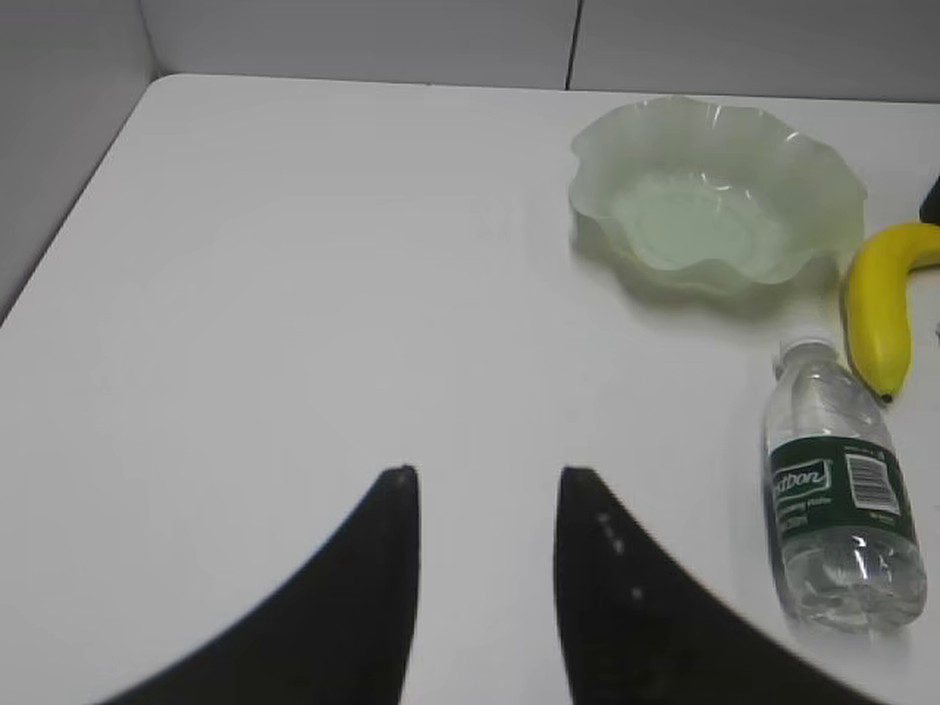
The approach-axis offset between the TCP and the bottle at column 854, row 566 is 165 millimetres.
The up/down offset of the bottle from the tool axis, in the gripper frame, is 144 millimetres down.
